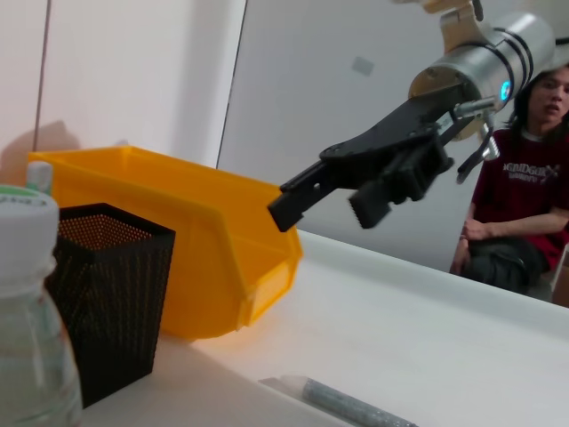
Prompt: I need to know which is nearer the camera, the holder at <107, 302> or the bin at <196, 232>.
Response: holder

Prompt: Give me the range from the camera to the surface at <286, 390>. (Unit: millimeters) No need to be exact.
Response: 407

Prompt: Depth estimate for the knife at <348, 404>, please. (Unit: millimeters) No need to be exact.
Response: 391

